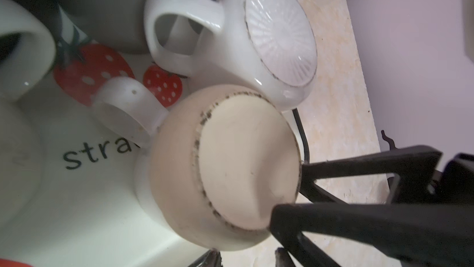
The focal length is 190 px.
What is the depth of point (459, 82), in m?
0.40
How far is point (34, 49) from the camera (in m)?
0.10
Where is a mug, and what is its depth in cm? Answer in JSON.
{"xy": [255, 47], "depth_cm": 11.7}
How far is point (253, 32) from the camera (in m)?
0.12
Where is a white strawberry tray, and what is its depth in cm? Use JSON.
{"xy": [86, 254], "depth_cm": 12.5}
